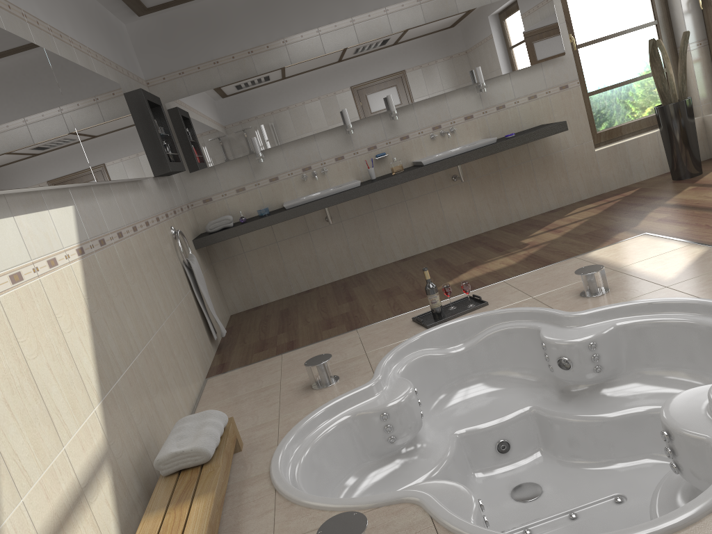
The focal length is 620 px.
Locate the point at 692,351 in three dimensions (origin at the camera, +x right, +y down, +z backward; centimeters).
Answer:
(151, 38, -276)

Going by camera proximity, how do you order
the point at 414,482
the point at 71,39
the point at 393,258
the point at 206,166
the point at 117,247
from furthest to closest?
the point at 393,258
the point at 206,166
the point at 71,39
the point at 117,247
the point at 414,482

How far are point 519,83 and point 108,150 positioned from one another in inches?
148

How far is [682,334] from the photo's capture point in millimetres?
2771

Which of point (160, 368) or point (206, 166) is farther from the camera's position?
point (206, 166)

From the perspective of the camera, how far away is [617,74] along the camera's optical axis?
576cm

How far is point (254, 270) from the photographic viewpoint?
5520 mm

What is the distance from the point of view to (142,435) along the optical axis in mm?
2566

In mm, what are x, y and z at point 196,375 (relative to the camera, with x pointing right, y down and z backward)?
(-964, 657, -3724)

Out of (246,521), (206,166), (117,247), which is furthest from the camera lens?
(206,166)

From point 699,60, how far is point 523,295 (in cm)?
361

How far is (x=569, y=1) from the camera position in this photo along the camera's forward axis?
5608 mm

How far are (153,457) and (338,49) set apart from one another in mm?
3842

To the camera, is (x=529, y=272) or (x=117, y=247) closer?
(x=117, y=247)

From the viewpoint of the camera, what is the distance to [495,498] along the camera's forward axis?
2.89 metres

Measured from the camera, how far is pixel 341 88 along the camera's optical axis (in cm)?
526

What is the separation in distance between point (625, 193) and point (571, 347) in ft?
10.0

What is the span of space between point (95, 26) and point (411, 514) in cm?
372

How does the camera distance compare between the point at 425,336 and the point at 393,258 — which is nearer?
the point at 425,336

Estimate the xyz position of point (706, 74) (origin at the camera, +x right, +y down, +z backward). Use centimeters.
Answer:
(321, -176, -566)

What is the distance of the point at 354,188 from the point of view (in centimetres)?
505

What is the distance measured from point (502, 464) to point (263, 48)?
3857 millimetres

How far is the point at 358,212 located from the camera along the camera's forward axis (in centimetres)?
553
